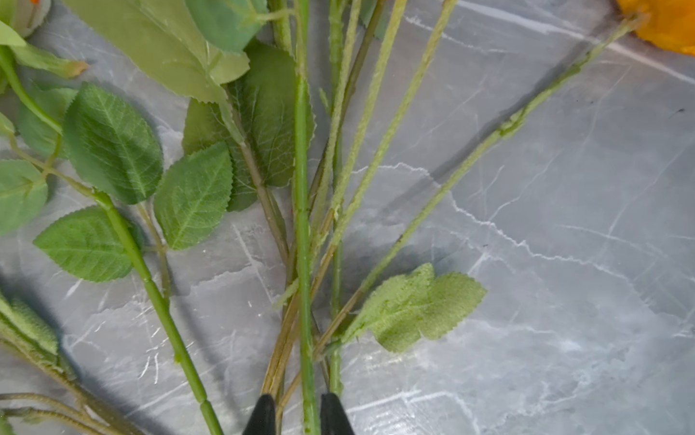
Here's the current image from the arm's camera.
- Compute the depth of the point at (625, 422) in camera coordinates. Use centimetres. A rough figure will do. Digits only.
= 18
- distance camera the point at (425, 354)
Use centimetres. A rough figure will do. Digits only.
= 17
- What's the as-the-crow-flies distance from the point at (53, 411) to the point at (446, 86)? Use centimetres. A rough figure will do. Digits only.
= 25
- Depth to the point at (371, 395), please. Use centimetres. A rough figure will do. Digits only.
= 16
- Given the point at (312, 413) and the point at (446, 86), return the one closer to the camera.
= point at (312, 413)
